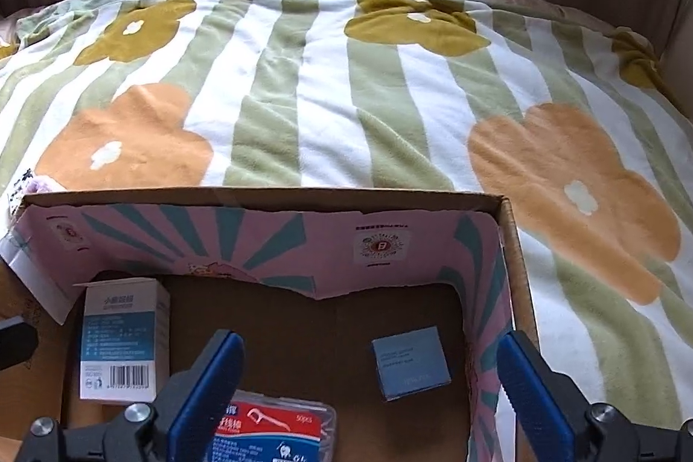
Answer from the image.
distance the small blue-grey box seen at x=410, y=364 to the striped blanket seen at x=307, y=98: 0.347 m
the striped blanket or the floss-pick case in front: the floss-pick case
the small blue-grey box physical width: 0.037 m
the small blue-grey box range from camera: 0.190 m
